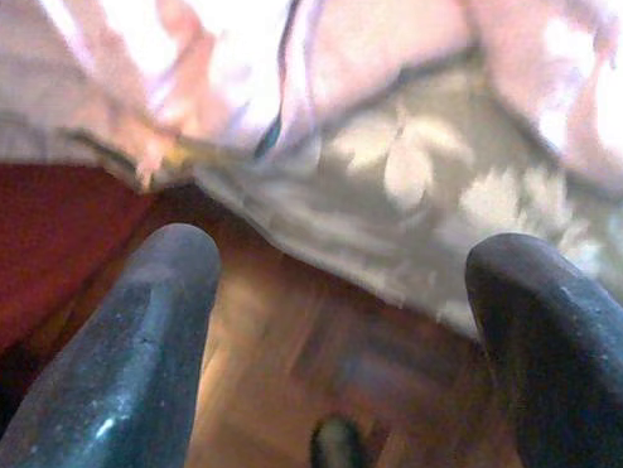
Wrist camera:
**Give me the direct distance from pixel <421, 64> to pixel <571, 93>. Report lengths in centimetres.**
Approximately 7.5cm.

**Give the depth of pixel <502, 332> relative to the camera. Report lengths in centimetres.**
Approximately 8.9cm.

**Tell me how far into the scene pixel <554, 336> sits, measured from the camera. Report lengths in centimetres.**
Approximately 7.1cm.

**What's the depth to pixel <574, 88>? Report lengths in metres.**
Approximately 0.245m.

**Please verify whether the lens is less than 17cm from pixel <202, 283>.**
Yep.

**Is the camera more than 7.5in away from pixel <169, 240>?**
Nope.

